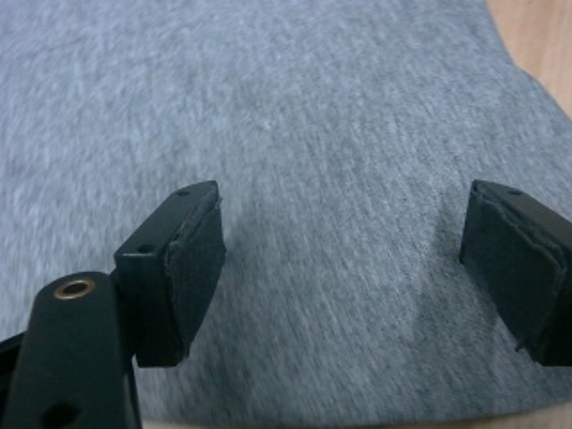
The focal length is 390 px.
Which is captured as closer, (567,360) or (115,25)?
(567,360)

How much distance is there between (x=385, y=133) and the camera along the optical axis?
4.42 inches

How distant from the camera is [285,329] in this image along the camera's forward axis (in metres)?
0.097

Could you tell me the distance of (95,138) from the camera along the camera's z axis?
4.52 inches

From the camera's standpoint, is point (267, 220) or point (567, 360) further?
point (267, 220)

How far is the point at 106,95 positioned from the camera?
0.122 m

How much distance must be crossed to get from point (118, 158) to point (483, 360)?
10.9 cm

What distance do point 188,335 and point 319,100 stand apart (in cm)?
7.6

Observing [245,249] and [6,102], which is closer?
[245,249]

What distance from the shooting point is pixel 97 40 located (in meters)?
0.134

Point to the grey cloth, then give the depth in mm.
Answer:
[294, 108], 117 mm

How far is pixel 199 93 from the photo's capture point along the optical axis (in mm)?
120

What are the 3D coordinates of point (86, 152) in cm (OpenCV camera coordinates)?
(-5.6, -1.7, 11.3)

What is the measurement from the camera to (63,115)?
11.9 cm

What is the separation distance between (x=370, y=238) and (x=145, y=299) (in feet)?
0.185

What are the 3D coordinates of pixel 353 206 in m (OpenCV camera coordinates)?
(0.018, -0.002, 0.104)

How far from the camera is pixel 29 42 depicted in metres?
0.138
